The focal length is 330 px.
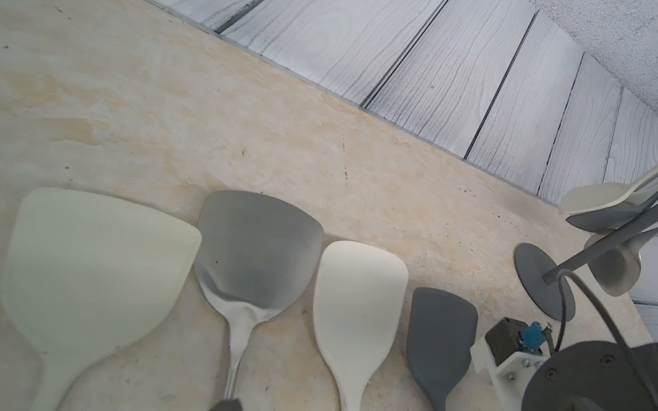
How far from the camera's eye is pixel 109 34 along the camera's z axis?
402 mm

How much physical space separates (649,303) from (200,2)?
3.161ft

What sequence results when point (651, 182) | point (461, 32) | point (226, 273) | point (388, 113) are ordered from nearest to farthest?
1. point (226, 273)
2. point (651, 182)
3. point (461, 32)
4. point (388, 113)

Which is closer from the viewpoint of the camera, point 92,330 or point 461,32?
point 92,330

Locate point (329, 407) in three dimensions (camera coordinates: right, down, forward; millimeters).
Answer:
(2, 151, 266)

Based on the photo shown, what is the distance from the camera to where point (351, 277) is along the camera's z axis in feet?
1.083

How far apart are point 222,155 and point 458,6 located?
373 mm

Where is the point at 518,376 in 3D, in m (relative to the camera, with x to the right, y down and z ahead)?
(0.134, 0.114, 0.211)

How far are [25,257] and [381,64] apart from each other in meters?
0.445

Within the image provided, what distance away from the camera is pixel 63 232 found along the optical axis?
0.247 meters

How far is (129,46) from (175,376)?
32.2 centimetres

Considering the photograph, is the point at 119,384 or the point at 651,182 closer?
the point at 119,384

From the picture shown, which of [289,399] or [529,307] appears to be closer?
[289,399]

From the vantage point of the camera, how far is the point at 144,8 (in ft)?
1.493

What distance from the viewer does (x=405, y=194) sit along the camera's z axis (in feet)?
1.514

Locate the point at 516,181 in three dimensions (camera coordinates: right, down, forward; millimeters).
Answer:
(414, -48, 669)

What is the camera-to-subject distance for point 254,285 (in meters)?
0.292

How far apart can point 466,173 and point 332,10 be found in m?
0.328

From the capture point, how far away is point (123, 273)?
25.2 centimetres

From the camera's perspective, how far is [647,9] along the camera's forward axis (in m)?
0.439

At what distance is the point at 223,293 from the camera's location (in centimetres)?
28.4

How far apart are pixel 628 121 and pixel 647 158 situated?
0.435ft

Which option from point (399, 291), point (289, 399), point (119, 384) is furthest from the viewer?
point (399, 291)
